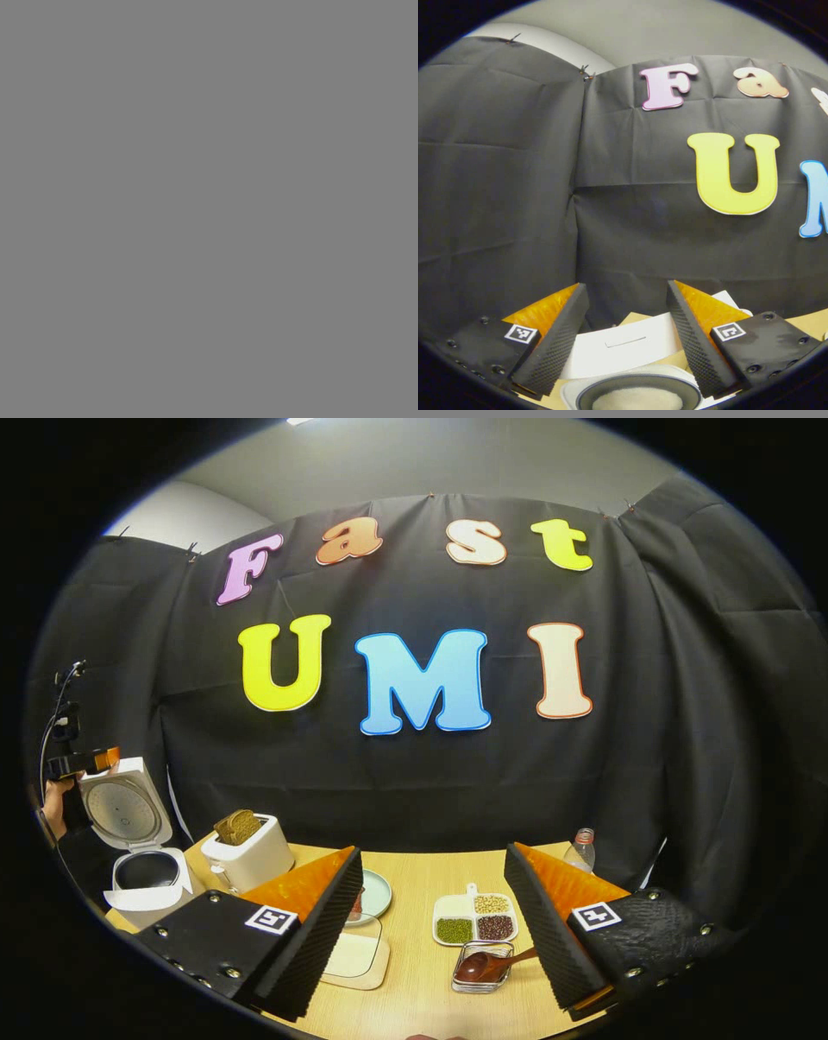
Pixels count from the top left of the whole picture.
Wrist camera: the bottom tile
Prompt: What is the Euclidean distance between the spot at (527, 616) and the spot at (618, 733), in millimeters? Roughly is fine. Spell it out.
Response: four hundred fifty-three millimetres

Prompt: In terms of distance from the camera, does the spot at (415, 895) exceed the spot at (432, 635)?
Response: no

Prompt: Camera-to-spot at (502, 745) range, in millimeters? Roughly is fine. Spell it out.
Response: six hundred ninety millimetres

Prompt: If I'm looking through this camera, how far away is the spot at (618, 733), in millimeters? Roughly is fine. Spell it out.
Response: six hundred thirty millimetres

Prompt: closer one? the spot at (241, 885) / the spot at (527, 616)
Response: the spot at (241, 885)

